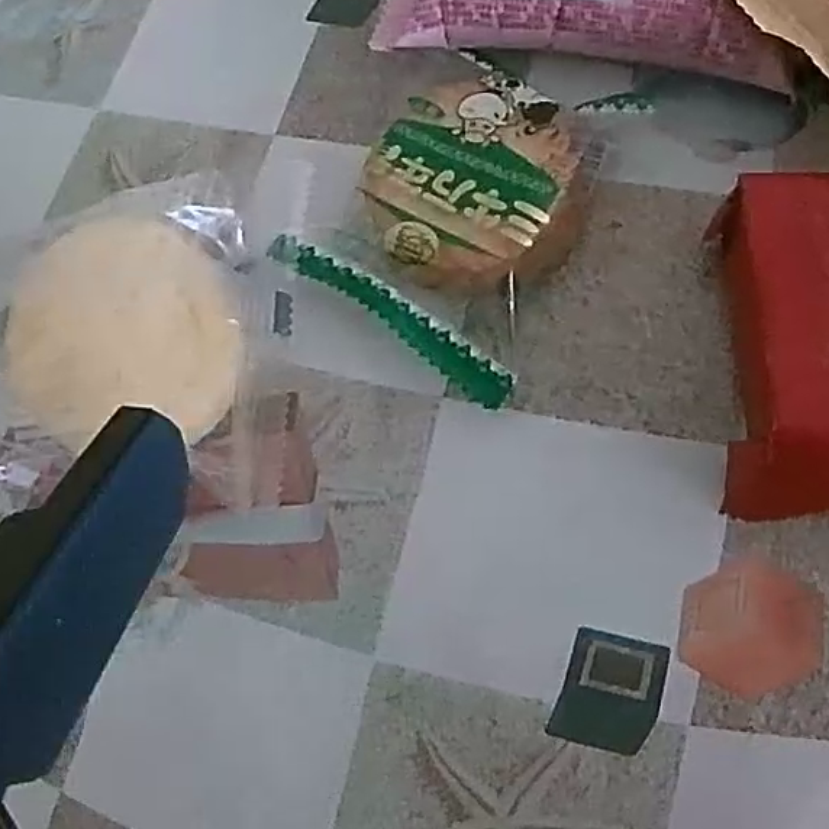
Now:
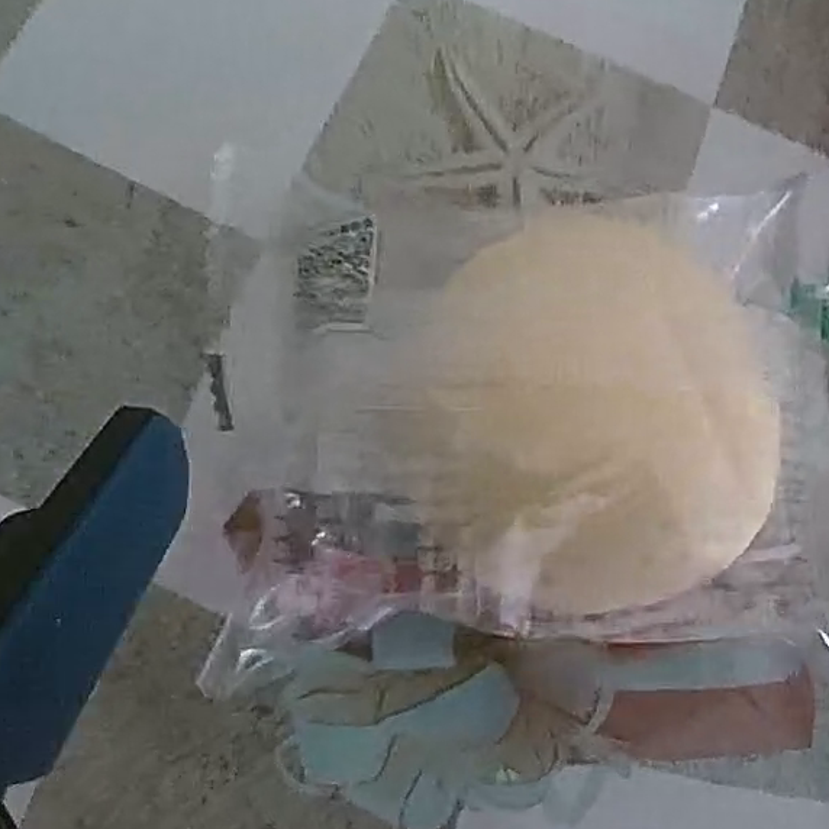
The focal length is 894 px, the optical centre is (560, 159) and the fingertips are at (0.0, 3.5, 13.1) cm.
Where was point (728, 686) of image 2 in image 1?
[270, 543]
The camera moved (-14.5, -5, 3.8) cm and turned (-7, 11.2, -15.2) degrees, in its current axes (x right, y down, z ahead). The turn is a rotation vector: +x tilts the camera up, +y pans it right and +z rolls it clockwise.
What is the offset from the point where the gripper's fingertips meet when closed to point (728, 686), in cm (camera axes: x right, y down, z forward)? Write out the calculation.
Match in image 1: (270, 543)
Lens distortion: too large to triangulate
Depth by eye ≈ 13.1 cm
Right of the camera ≈ 2.9 cm
Down from the camera ≈ 8.9 cm
Offset = (right, down, depth) − fingertips = (2.9, 8.9, 13.1) − (0.0, 3.5, 13.1) = (2.9, 5.4, 0.0) cm
Between the fingers? no
